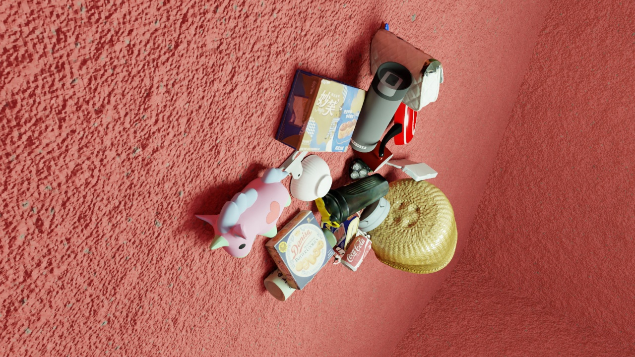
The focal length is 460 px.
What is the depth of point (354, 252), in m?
1.262
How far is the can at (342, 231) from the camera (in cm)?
130.7
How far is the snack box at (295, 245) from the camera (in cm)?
114.9
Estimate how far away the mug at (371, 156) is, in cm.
124.8
